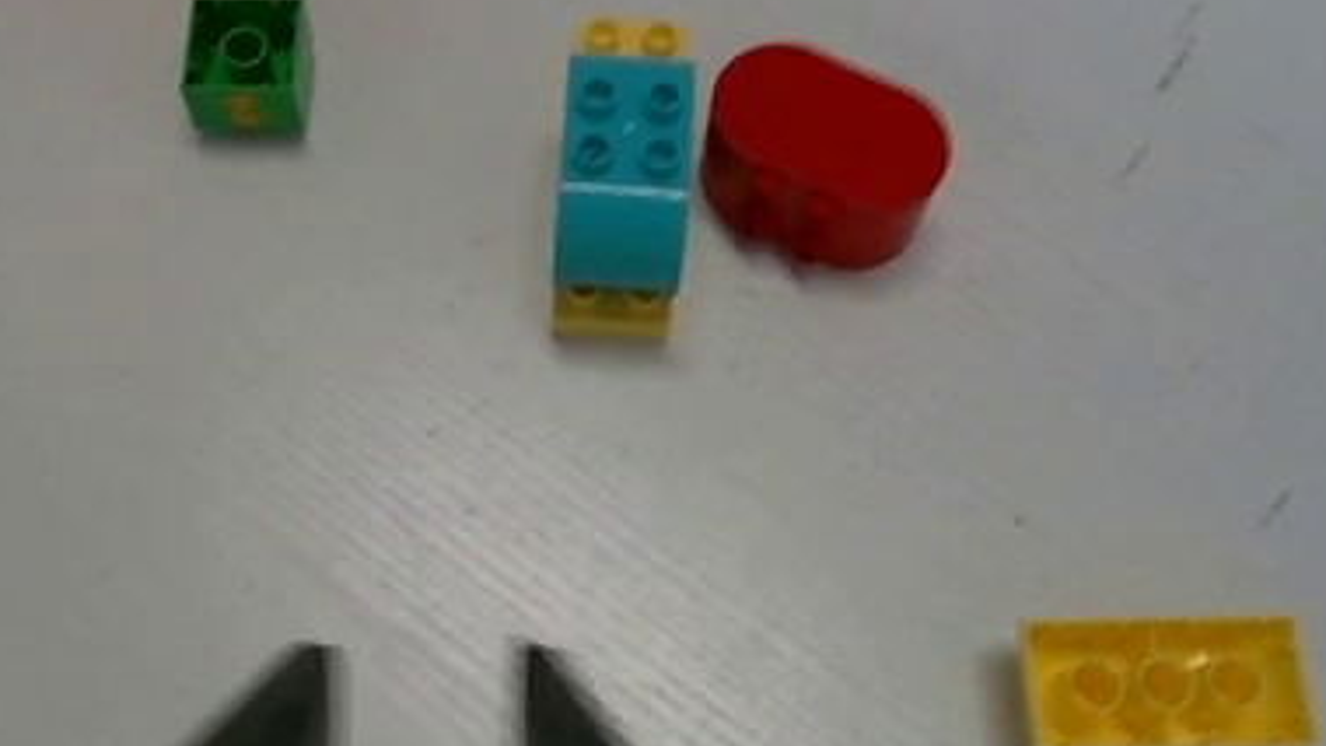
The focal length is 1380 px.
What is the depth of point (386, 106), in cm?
39.4
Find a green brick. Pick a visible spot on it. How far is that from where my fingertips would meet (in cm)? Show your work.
Where the fingertips would meet: pixel (425, 678), depth ~ 14.9 cm
Green brick: pixel (246, 82), depth ~ 38.0 cm
Ahead = object depth - fingertip depth = 38.0 - 14.9 = 23.1 cm
Right of the fingertips ~ -6.0 cm
Down from the fingertips ~ -14.0 cm
Total distance = sqrt(ahead**2 + right**2 + down**2) = sqrt(23.1**2 + (-6.0)**2 + (-14.0)**2) = 27.7 cm
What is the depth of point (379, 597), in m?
0.35
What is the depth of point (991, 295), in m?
0.37
